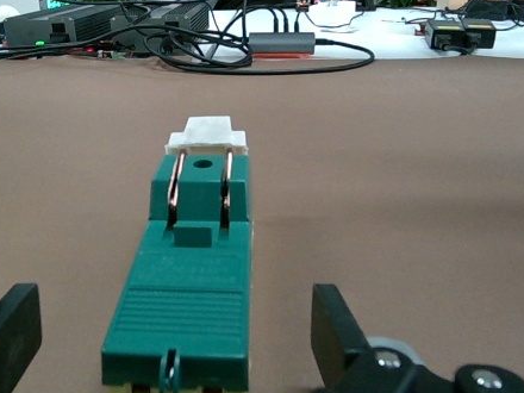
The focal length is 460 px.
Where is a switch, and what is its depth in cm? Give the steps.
Pixel: (183, 294)
Edge pixels: (131, 268), (250, 270)
Size in the image = √((250 − 131)² + (270 − 268)²) = 119 px
Actual size ≈ 4.3 cm
Depth = focal length × actual size ÷ size in the image = 460 × 4.3 ÷ 119 = 16.6 cm
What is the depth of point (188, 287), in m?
0.157
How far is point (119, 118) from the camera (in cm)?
42.2
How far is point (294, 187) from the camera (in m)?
0.288
